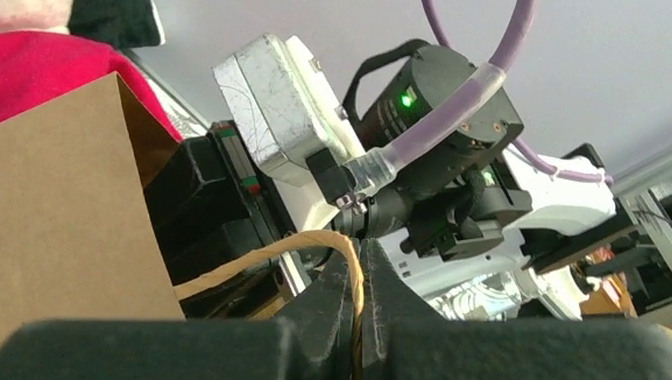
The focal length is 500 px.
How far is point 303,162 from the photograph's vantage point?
0.16m

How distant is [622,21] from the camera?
2.002ft

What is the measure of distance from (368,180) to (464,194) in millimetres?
140

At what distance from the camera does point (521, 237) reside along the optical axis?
497 mm

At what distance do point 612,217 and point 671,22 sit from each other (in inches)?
12.77

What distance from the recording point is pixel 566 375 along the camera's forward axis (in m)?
0.03

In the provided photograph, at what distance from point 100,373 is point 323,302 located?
63 millimetres

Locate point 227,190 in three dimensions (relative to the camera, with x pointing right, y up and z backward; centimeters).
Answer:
(-4.2, 0.0, -20.1)

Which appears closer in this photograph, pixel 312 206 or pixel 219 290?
pixel 312 206

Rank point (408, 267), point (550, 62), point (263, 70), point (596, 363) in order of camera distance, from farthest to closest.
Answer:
point (550, 62) > point (408, 267) > point (263, 70) > point (596, 363)

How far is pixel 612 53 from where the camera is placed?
63.5 centimetres

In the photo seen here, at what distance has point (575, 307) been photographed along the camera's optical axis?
128.6 centimetres

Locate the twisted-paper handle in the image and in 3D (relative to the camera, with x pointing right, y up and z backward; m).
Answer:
[257, 254], at (-0.028, -0.023, -0.185)

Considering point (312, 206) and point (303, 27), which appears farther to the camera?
point (303, 27)

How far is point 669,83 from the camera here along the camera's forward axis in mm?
640

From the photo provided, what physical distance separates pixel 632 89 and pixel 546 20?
0.16 meters

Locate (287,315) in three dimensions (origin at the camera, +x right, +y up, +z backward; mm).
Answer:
(-9, -22, -91)

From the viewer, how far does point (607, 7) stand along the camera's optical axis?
1.985ft
